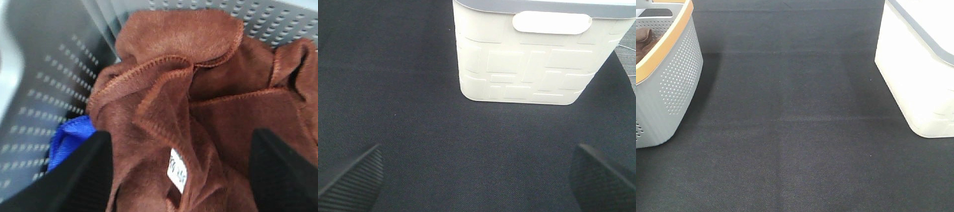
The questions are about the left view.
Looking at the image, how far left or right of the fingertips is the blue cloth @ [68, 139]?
7.9cm left
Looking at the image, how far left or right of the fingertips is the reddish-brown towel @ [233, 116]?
4.2cm right
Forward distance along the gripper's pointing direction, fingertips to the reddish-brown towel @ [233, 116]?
11.1cm
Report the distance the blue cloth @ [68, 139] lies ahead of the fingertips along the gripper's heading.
9.8cm
